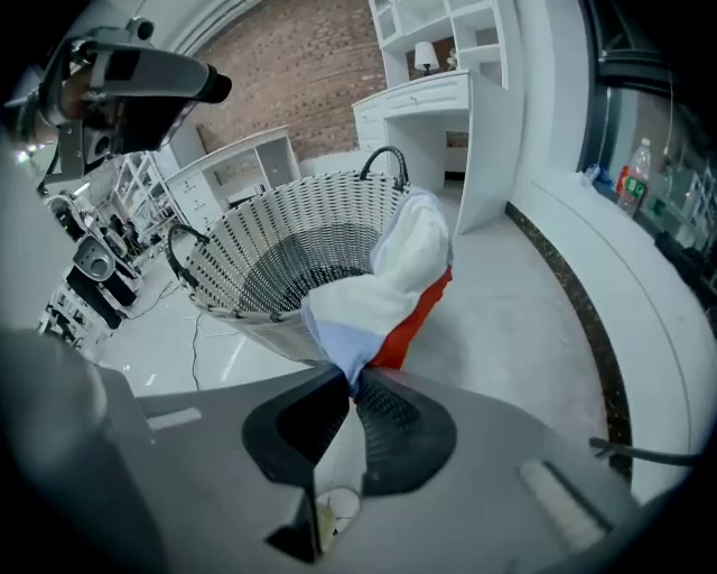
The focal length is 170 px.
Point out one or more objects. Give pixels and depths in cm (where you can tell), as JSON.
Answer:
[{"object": "rough red brick wall", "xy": [315, 68]}, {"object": "laundry basket", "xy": [281, 241], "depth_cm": 42.7}]

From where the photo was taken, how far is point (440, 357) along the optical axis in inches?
17.14

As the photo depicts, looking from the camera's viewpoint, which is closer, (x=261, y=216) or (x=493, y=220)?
(x=261, y=216)

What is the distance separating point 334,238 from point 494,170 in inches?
34.72

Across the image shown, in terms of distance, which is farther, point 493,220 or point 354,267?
point 493,220

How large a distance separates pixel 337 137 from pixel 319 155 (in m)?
0.287

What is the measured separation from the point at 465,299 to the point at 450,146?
5.323ft

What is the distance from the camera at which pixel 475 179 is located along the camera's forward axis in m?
0.603

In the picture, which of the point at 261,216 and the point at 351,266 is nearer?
the point at 261,216

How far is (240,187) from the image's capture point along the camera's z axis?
1534 millimetres

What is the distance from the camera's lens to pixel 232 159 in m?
1.252

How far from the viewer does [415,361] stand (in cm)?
44.0

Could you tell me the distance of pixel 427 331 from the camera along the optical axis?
0.495 meters

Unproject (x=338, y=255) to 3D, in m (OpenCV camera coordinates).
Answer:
(-0.047, -0.067, 0.474)

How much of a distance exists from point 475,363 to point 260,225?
695 mm

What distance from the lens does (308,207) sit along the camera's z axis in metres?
0.421

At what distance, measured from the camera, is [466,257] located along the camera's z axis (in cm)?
68.2

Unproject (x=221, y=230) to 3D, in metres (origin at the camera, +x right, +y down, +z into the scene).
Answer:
(-0.286, -0.103, 0.299)
